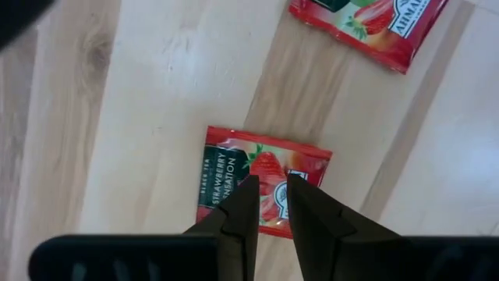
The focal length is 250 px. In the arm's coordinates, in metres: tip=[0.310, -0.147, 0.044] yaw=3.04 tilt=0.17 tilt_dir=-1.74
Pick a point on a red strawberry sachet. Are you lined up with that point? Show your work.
Red strawberry sachet: pixel (243, 153)
Spot straight below the gripper: (266, 159)
Gap right in the picture ≈ -0.015 m
Gap up in the picture ≈ 0.005 m
Picture right, in the arm's axes = (cos(yaw), sin(yaw)) = (cos(3.04), sin(3.04)) = (-0.995, 0.101)
Picture up, in the arm's axes = (-sin(yaw), cos(yaw)) = (-0.101, -0.995)
Move = gap right × picture right + gap up × picture up = -0.015 × (-0.995, 0.101) + 0.005 × (-0.101, -0.995) = (0.014, -0.006) m
Target = tip + move = (0.310, -0.147) + (0.014, -0.006) = (0.324, -0.153) m
Length of the move = √(0.014² + (-0.006)²) = 0.015 m
Lined up (within 0.02 m)? 0.015 < 0.02, so yes
